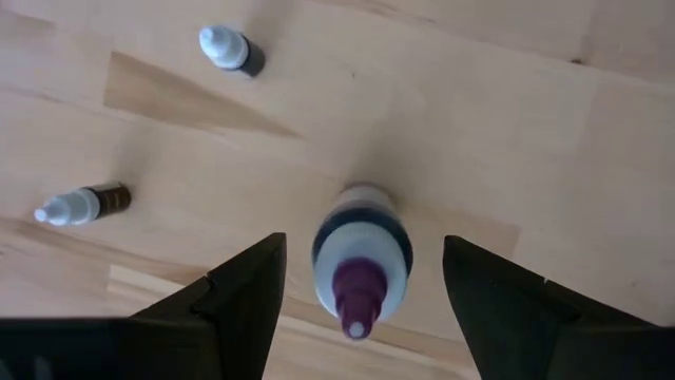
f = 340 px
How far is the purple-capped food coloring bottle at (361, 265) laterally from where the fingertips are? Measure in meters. left 0.004
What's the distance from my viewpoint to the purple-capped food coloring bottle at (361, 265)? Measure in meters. 0.095
